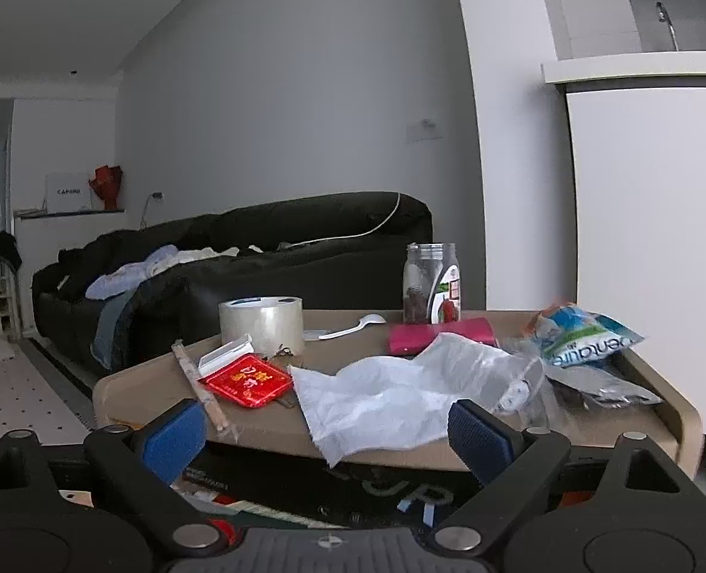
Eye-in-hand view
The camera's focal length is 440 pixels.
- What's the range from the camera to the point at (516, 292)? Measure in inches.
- 42.0 in
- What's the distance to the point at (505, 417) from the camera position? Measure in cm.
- 25.1 cm
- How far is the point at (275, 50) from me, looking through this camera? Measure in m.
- 2.113 m
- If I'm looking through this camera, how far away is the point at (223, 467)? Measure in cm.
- 29.9 cm
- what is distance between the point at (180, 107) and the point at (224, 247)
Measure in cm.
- 149.0 cm
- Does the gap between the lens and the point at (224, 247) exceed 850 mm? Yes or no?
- yes
